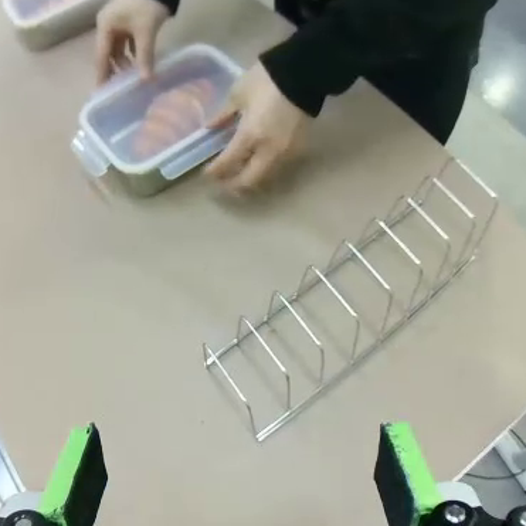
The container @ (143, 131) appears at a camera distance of 579 mm.
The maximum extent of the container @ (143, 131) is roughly 224 mm.
